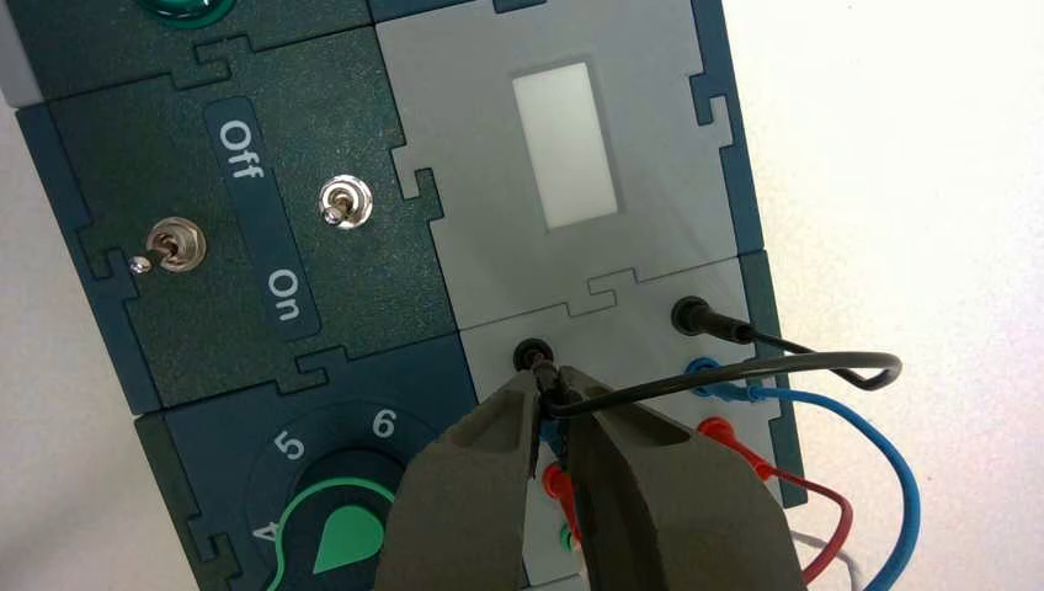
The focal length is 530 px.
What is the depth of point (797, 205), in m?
0.267
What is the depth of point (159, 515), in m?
0.263
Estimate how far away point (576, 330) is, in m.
0.178
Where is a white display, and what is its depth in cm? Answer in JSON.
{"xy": [568, 145], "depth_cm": 16.9}
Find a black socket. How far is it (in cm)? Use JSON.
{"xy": [697, 318], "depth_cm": 17.3}
